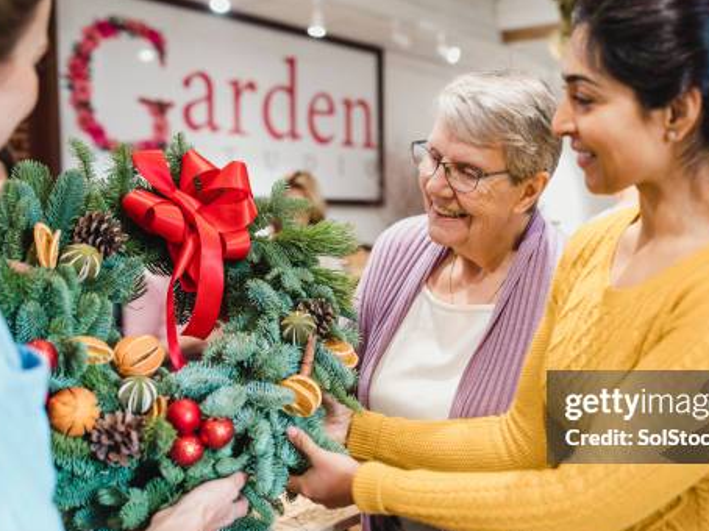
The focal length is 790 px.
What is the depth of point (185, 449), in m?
0.902
